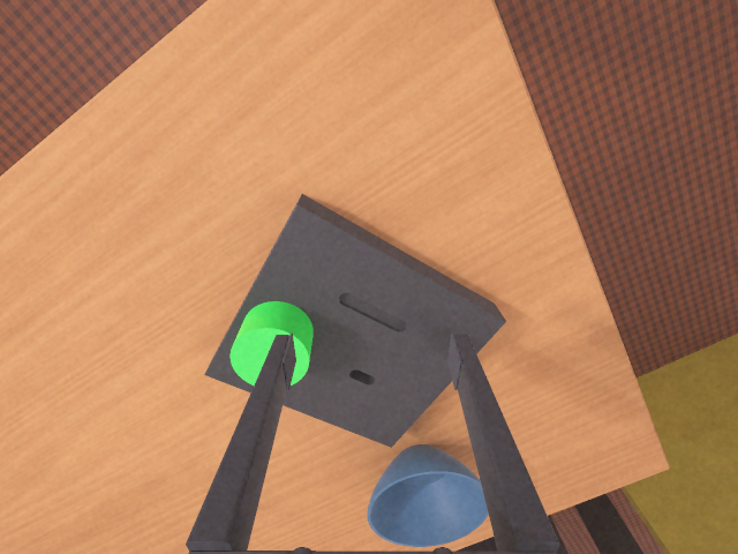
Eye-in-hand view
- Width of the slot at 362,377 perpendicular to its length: 0.9 centimetres
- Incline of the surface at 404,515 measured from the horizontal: 59°
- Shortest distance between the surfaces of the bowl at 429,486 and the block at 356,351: 1.6 centimetres
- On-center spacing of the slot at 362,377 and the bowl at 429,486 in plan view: 14.0 centimetres
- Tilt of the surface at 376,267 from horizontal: 0°
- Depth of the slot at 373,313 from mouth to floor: 0.4 centimetres
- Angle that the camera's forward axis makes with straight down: 27°
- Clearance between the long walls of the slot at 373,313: 1.0 centimetres
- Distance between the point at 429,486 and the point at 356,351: 19.2 centimetres
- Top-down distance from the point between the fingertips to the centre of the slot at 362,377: 8.0 centimetres
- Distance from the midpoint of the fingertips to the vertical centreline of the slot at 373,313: 2.5 centimetres
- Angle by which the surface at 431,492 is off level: 52°
